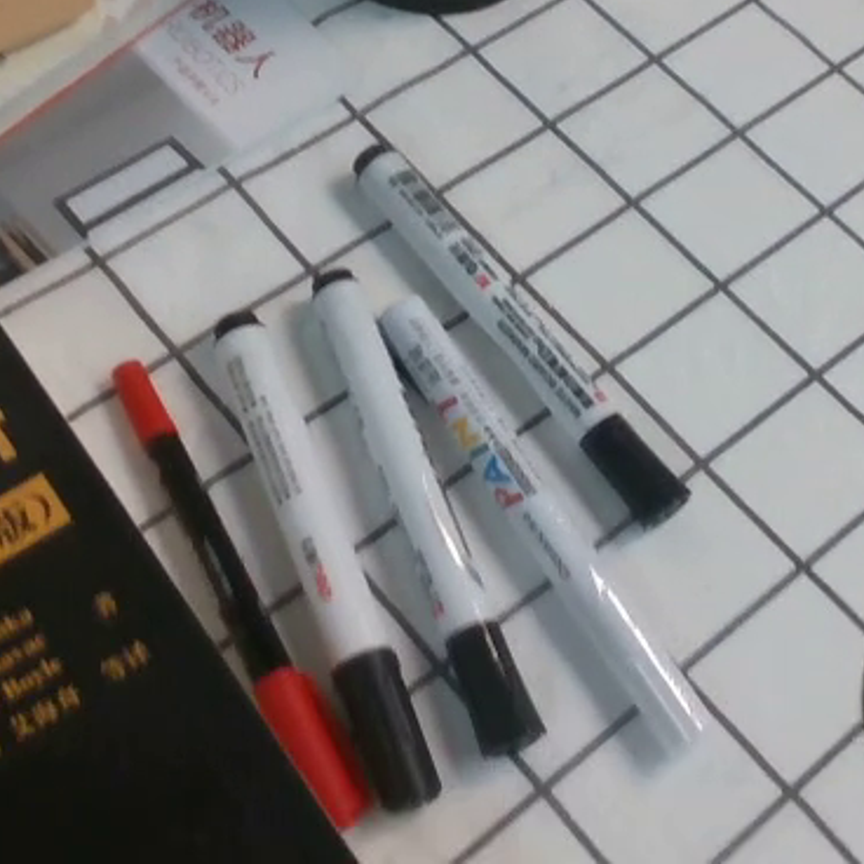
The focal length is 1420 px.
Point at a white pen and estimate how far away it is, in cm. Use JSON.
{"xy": [444, 376], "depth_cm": 38.4}
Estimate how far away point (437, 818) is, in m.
0.339
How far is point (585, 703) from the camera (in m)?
0.354
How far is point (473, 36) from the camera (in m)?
0.464
